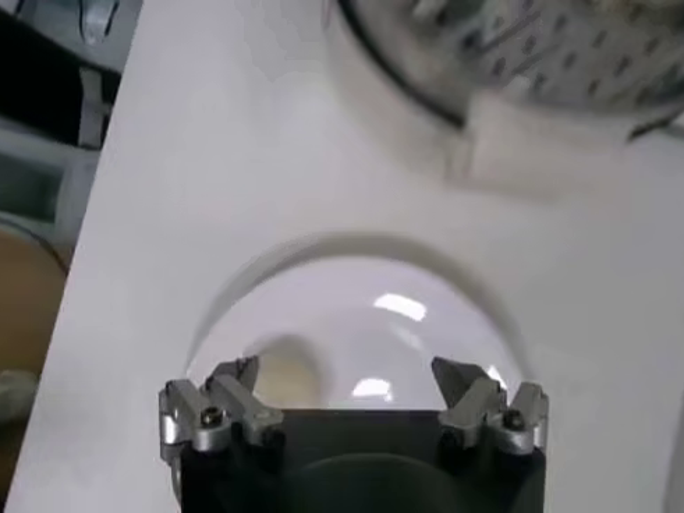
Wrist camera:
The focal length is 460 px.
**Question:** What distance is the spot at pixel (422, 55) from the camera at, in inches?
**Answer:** 10.8 in

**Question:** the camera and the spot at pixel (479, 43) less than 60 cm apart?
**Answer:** yes

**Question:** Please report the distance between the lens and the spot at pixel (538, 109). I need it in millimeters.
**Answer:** 245 mm

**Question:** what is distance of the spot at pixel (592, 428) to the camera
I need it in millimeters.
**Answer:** 438 mm

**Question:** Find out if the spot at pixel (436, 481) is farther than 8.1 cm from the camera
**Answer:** yes

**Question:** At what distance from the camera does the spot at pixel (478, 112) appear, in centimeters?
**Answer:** 24.4 cm

